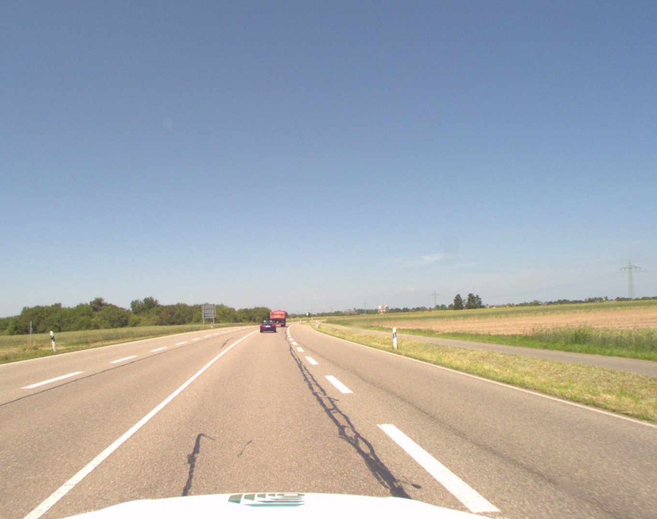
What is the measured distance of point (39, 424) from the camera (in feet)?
20.3

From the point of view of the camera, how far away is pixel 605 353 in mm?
18113

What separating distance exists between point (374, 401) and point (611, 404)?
152 inches

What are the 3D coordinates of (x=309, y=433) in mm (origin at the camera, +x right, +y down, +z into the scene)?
(-274, 2257, 6002)

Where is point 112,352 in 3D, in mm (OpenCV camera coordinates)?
(-10193, 4260, 20497)

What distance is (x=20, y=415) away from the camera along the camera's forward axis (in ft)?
22.2

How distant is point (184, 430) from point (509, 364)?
501 inches

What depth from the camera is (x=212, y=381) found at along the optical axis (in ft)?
36.0

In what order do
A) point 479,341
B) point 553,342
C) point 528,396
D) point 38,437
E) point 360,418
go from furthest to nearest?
point 479,341 > point 553,342 > point 528,396 > point 360,418 > point 38,437

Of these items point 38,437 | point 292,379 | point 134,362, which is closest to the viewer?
point 38,437

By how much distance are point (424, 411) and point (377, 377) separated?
14.5 ft

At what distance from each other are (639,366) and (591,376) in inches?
109

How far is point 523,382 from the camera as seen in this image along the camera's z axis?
10.8 m

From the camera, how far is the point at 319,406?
788 cm

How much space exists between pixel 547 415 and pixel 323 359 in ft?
34.3

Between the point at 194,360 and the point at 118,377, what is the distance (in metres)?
5.08

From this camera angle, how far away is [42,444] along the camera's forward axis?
203 inches

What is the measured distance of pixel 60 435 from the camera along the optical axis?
219 inches

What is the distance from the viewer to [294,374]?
12612 millimetres

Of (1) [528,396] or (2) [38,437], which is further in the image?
(1) [528,396]

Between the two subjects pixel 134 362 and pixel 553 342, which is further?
pixel 553 342

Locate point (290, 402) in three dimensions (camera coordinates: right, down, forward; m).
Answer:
(-0.72, 2.57, 8.32)

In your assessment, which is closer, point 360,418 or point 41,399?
point 360,418
